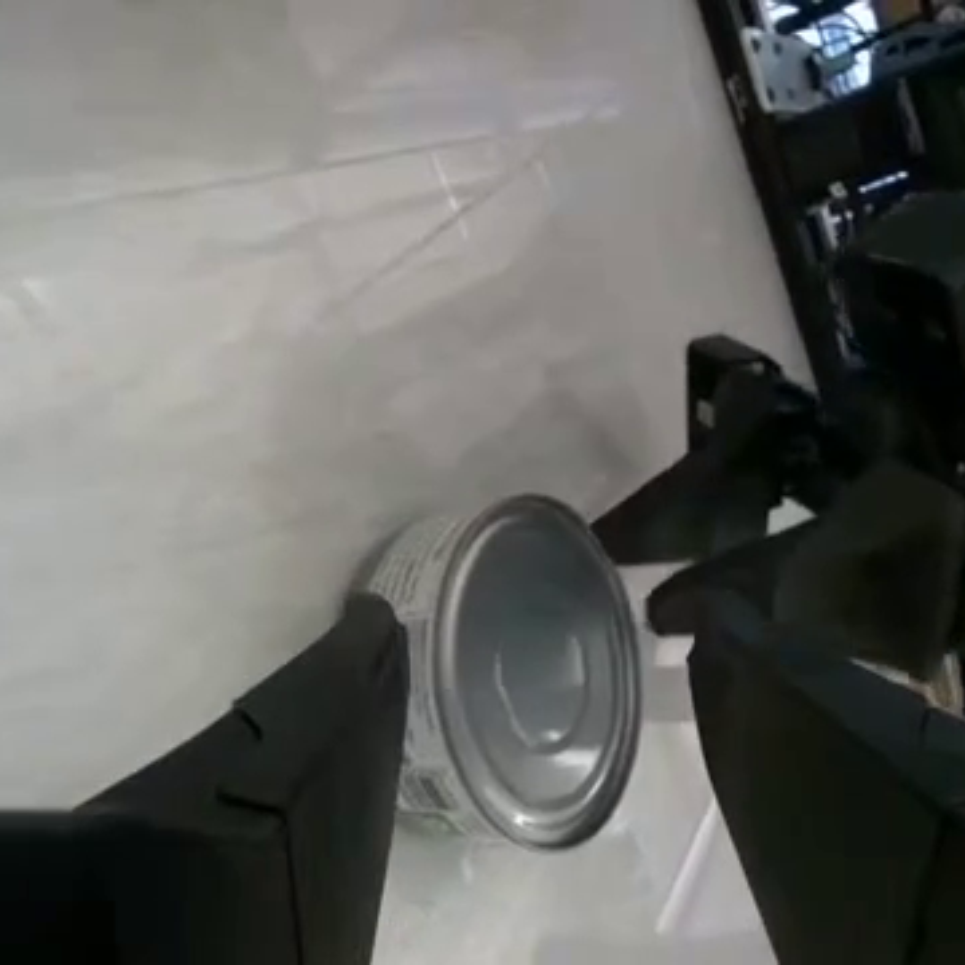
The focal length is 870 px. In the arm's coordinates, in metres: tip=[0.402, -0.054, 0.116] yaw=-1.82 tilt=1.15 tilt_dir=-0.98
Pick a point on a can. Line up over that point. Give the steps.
Can: pixel (497, 577)
Where the gripper would land: (98, 707)
Error right in the picture ≈ 0.069 m
Error up in the picture ≈ 0.035 m
Picture right, in the arm's axes = (cos(yaw), sin(yaw)) = (cos(-1.82), sin(-1.82)) = (-0.247, -0.969)
Picture up, in the arm's axes = (-sin(yaw), cos(yaw)) = (0.969, -0.247)
Move = error right * picture right + error up * picture up = 0.069 * (-0.247, -0.969) + 0.035 * (0.969, -0.247) = (0.017, -0.076) m
Target = tip + move = (0.402, -0.054) + (0.017, -0.076) = (0.419, -0.130) m
Length of the move = sqrt(0.017^2 + (-0.076)^2) = 0.078 m
Lined up to begin with (within 0.02 m)? 0.078 >= 0.02, so no
